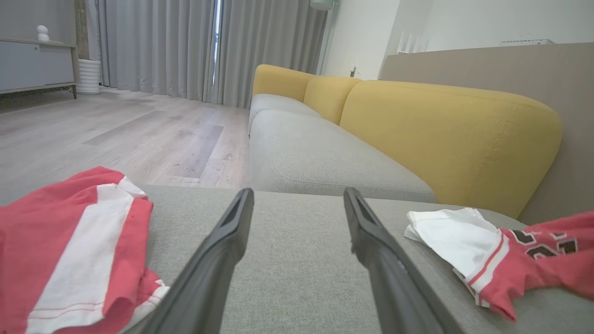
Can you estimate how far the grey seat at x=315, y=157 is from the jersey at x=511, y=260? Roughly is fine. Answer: Somewhere around 0.5 m.
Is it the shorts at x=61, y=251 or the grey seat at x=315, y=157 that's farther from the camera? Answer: Looks like the grey seat.
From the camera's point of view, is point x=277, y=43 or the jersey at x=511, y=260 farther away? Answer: Looks like point x=277, y=43.
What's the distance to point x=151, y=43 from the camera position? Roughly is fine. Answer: Estimated at 2.9 m.
